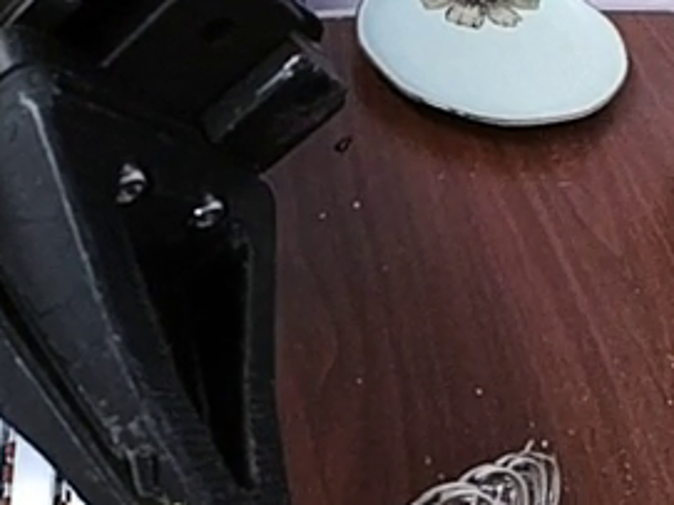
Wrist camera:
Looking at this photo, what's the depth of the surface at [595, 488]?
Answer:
38.9 cm
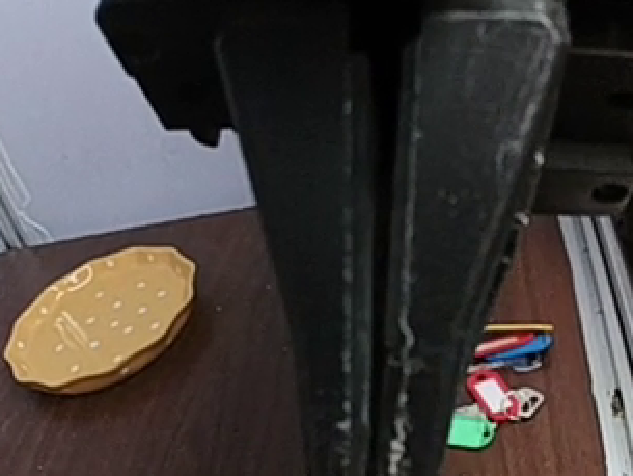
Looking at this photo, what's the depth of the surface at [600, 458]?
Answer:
36.5 cm
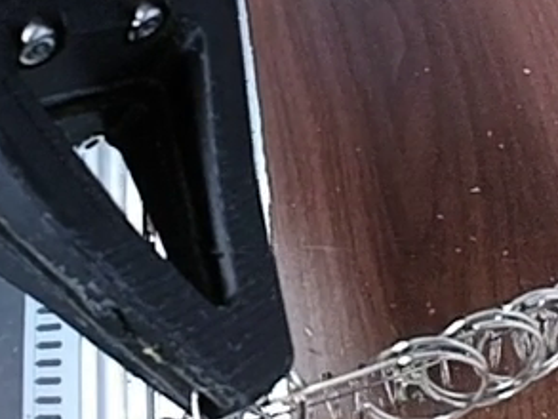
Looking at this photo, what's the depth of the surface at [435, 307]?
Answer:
33.1 cm
